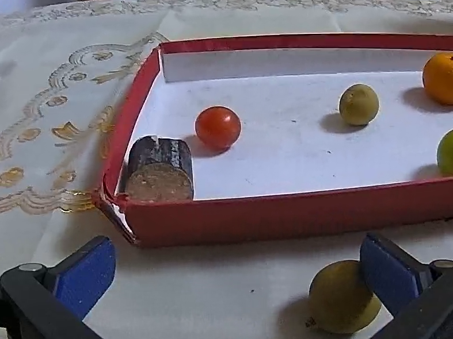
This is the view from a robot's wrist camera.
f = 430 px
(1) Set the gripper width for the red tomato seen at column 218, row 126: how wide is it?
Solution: around 0.027 meters
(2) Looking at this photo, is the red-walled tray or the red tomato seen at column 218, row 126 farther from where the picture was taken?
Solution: the red-walled tray
